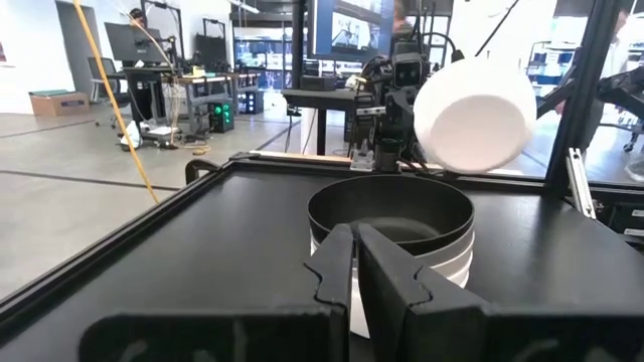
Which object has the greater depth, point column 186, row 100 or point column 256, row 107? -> point column 256, row 107
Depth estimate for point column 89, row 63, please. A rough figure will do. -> 5.4 metres
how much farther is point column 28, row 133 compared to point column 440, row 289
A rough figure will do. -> 4.7 metres
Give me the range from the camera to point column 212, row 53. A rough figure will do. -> 4.9 metres
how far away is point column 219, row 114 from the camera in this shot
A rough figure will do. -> 4.9 metres
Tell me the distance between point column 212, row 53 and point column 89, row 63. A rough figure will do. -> 2.3 metres
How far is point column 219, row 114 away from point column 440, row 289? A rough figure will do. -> 5.2 metres
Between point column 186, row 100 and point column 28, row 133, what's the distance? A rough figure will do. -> 2.5 metres
